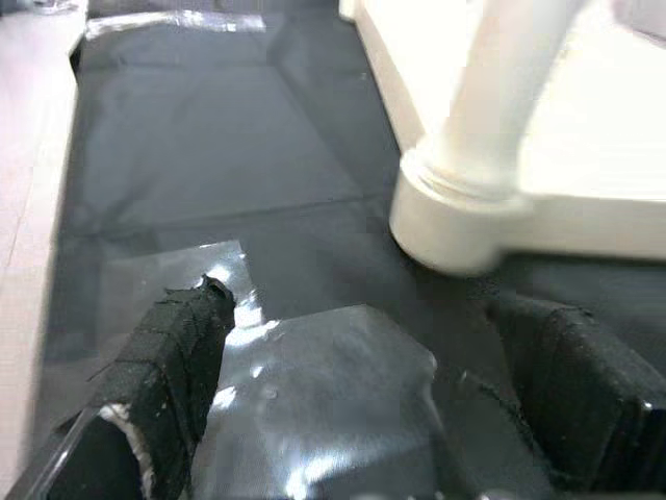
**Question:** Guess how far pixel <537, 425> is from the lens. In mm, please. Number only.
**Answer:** 82

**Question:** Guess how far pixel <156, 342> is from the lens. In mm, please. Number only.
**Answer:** 70

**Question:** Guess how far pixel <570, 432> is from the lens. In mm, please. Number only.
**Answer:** 72

